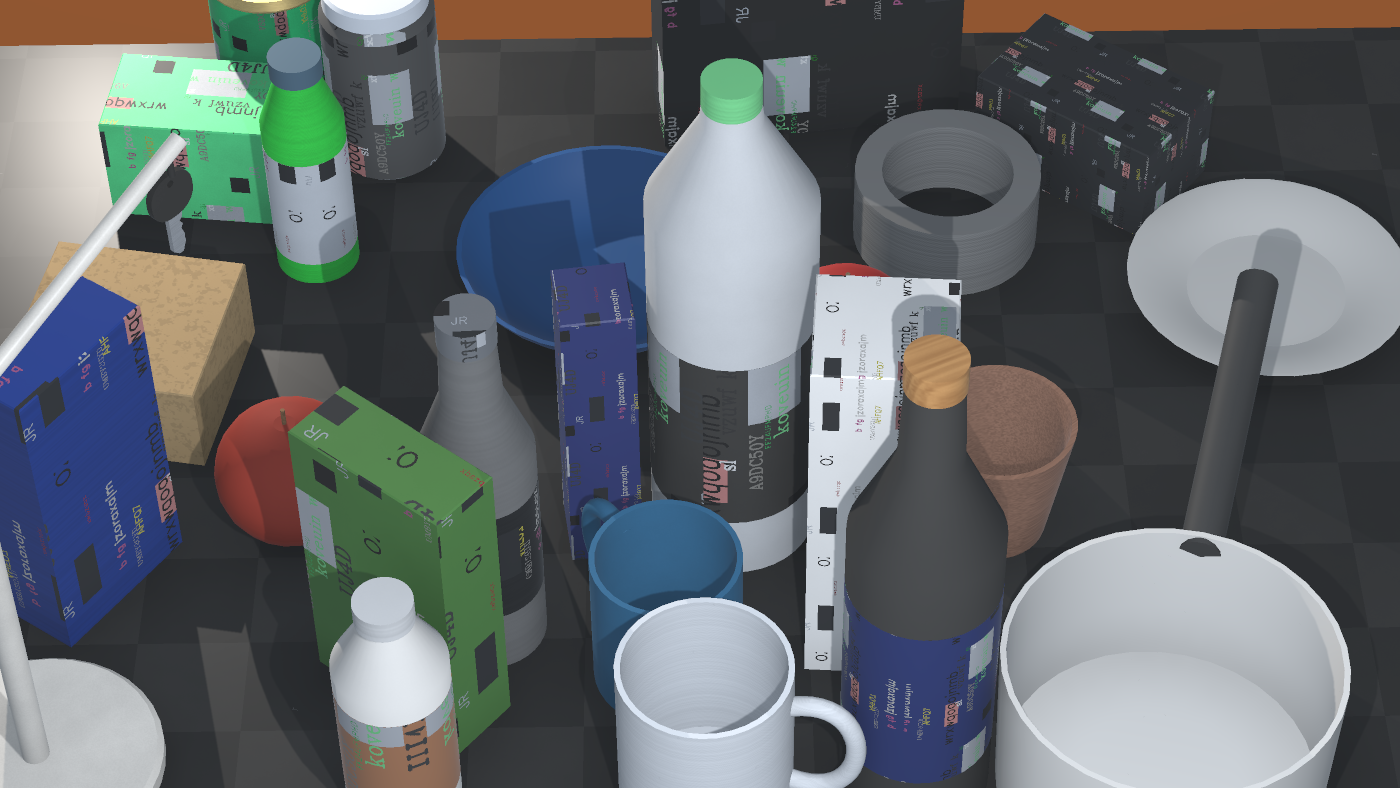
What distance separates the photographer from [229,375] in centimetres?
192.5

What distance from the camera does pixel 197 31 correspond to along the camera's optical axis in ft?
7.980

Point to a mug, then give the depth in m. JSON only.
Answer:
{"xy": [716, 691], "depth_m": 1.743}

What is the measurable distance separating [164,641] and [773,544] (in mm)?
326

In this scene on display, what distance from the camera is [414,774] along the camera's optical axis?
168.9 centimetres

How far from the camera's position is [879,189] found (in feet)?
6.485

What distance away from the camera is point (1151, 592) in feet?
5.785

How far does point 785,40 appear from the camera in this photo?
79.77 inches

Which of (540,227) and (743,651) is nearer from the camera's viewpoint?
(743,651)

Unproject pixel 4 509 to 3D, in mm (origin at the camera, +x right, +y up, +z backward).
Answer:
(-354, -59, -1754)

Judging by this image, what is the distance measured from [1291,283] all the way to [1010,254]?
6.42 inches

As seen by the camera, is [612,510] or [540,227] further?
[540,227]

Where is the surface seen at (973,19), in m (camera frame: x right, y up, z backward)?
(0.193, 0.265, -2.431)

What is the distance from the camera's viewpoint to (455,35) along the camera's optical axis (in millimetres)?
2437

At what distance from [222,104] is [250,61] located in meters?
0.044

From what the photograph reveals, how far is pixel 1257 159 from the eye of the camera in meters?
2.062

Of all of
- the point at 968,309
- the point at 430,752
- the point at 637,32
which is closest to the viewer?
the point at 430,752

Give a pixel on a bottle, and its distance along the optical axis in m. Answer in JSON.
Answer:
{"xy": [733, 317], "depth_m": 1.701}

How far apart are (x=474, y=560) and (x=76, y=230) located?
0.472 metres
